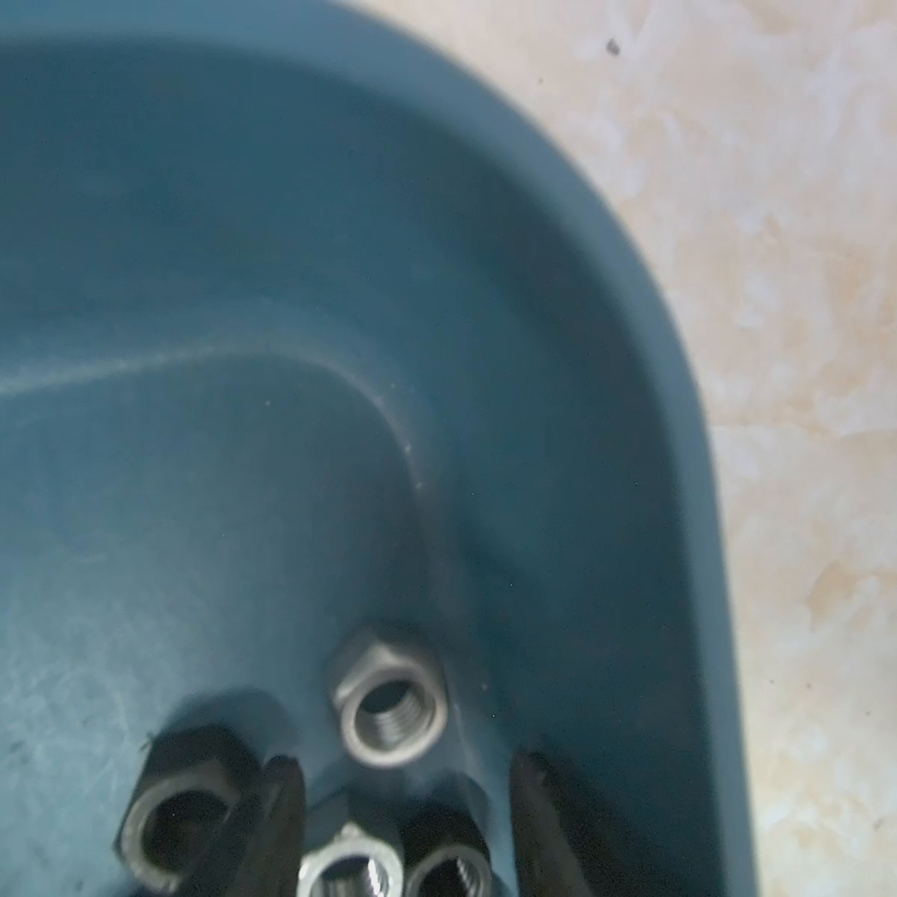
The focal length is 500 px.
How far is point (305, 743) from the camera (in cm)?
11.4
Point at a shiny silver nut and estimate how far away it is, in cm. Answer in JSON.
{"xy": [352, 864], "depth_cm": 11.3}
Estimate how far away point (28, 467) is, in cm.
9.3
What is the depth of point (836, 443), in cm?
14.4
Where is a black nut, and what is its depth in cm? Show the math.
Position in the image: (446, 851)
Edge pixels: (404, 850), (487, 850)
Size in pixels = 487 − 404 = 83 px
Physical size ≈ 2.0 cm
Depth = focal length × physical size ÷ size in pixels = 500 × 2.0 ÷ 83 = 12.0 cm
